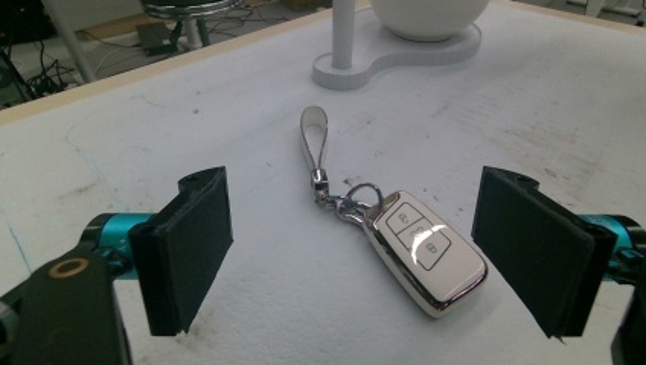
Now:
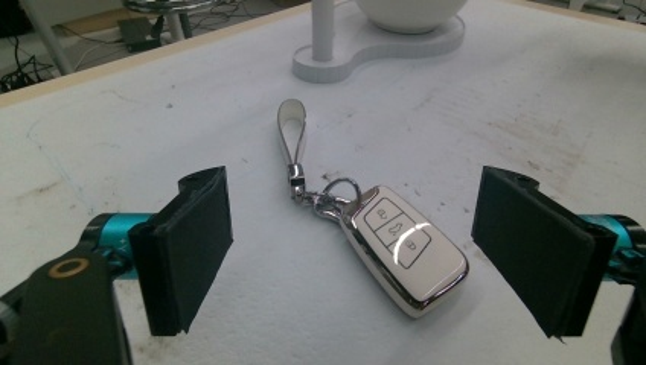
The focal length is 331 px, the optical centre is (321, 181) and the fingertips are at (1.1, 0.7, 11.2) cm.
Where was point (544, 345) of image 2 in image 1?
[560, 347]
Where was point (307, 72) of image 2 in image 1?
[327, 79]
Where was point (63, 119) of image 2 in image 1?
[96, 123]
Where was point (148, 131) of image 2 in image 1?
[176, 136]
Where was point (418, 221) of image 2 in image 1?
[435, 223]
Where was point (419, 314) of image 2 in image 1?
[440, 314]
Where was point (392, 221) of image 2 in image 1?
[413, 225]
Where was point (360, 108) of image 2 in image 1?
[379, 115]
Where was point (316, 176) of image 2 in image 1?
[338, 181]
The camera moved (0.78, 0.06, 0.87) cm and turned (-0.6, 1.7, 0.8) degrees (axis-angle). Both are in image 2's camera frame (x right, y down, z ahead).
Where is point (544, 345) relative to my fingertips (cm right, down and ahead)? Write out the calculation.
In image 1: (560, 347)
Lens distortion: small
With the camera's turn undone = (560, 347) rotated by (0.6, -1.7, -0.8) degrees = (546, 336)
Disparity in y = 336 - 345 = -9 px, too small to triangulate
Depth by eye: about 13.8 cm
Right of the camera: about 9.4 cm
Down from the camera: about 7.0 cm
From the fingertips = (right, down, depth) - fingertips = (9.4, 7.0, 13.8) - (1.1, 0.7, 11.2) = (8.3, 6.3, 2.6) cm
Between the fingers? no
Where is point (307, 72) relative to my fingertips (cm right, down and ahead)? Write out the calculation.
In image 1: (327, 79)
Lens distortion: small
With the camera's turn undone = (327, 79) rotated by (0.6, -1.7, -0.8) degrees = (316, 75)
Disparity in x = 316 - 307 = 9 px, too small to triangulate
Depth by eye: about 30.4 cm
Right of the camera = (x - centre x) * depth / focal length = (307 - 321) * 30.4 / 331 = -1.3 cm
Down from the camera = (y - centre y) * depth / focal length = (72 - 181) * 30.4 / 331 = -10.0 cm
From the fingertips = (right, down, depth) - fingertips = (-1.3, -10.0, 30.4) - (1.1, 0.7, 11.2) = (-2.4, -10.7, 19.2) cm
Between the fingers? no
